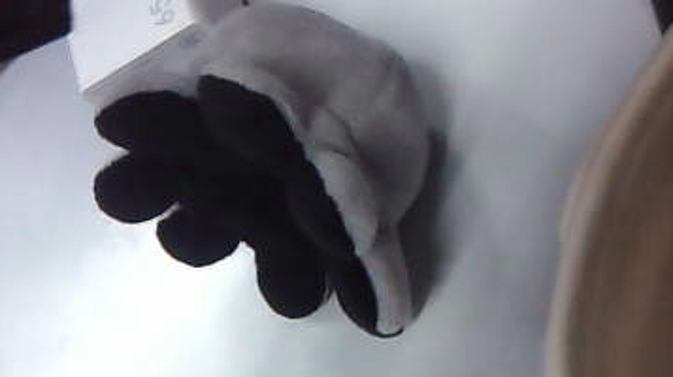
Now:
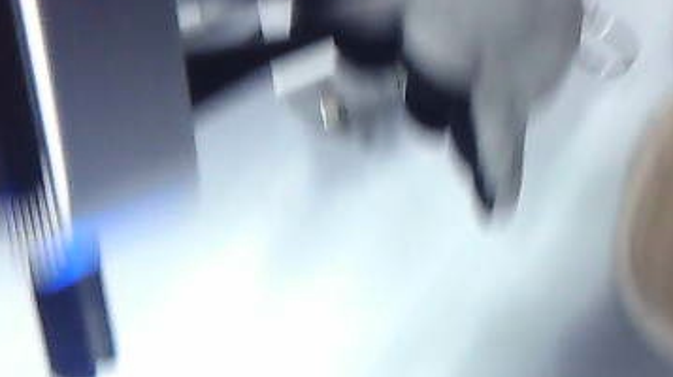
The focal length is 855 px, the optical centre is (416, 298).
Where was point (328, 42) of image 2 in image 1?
moved
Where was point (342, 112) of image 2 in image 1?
hidden
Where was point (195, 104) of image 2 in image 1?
out of view
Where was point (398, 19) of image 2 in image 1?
moved
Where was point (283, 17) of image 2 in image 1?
out of view
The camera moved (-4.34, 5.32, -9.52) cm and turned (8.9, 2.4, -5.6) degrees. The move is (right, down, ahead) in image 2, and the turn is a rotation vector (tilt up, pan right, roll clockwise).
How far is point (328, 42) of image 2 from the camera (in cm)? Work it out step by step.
In image 1: it moved, so can't triangulate
Estimated depth: about 21.5 cm
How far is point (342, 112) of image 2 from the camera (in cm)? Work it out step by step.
In image 1: hidden, so can't triangulate
Estimated depth: about 35.6 cm
